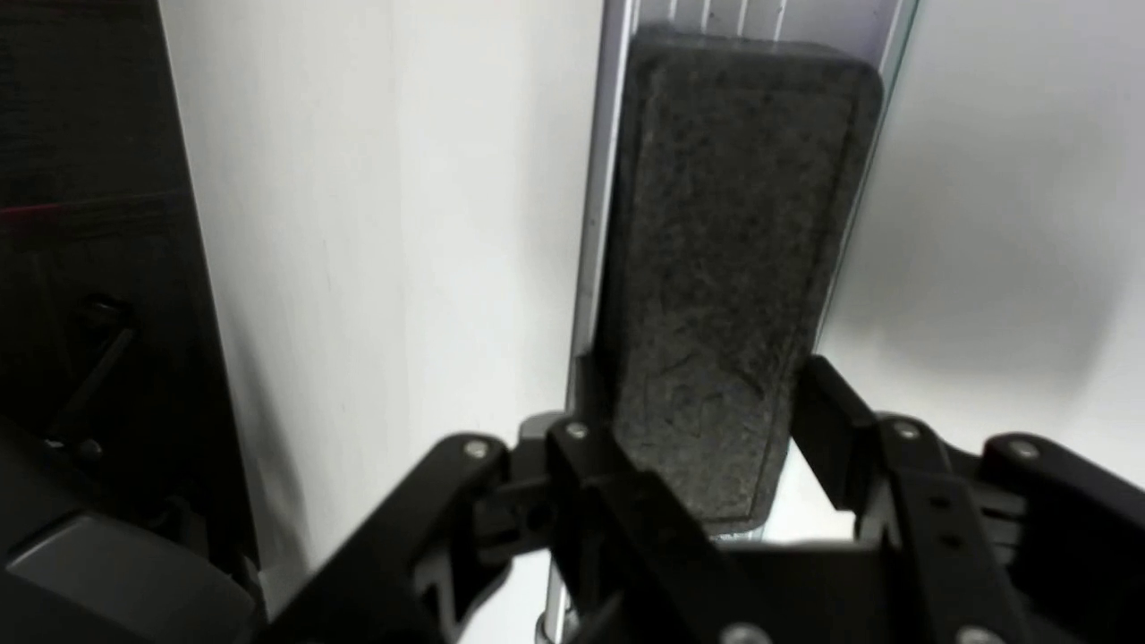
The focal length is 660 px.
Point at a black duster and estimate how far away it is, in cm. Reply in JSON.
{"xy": [729, 259], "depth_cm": 14.4}
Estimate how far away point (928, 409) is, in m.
0.17
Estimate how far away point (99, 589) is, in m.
0.57
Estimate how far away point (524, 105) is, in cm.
28.5
